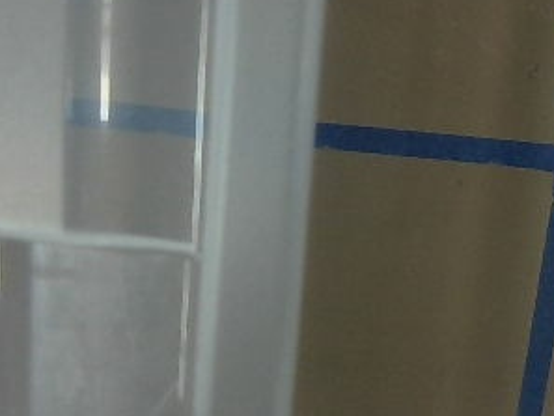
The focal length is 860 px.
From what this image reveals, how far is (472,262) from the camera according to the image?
324 millimetres

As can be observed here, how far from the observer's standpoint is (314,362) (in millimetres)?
344

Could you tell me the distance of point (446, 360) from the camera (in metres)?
0.338

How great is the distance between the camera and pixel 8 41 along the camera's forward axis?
1.037 ft

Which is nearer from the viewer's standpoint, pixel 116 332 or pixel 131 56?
pixel 131 56

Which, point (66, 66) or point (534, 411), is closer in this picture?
point (66, 66)

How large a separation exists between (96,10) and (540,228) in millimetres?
180

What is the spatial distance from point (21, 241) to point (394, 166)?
0.470 ft

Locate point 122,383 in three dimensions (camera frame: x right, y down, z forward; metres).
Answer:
(-0.060, 0.069, 0.356)

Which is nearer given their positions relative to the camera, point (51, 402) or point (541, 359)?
point (541, 359)

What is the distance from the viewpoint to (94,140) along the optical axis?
1.065ft

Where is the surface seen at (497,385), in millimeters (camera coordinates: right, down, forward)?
(87, 70, 339)

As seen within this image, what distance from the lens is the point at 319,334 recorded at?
340 millimetres

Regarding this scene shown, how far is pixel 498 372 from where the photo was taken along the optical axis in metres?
0.337

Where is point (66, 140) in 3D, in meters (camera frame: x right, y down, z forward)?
(-0.076, -0.025, 0.326)

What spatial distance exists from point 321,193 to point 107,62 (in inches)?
3.55

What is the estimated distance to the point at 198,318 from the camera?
34.3 centimetres

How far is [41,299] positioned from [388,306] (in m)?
0.133

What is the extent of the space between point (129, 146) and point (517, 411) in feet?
0.600

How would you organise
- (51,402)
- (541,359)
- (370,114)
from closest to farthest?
1. (370,114)
2. (541,359)
3. (51,402)

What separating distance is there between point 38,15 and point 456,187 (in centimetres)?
16.1

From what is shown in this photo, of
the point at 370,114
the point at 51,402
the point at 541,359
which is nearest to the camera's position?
the point at 370,114

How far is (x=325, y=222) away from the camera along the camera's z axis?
32.5 centimetres
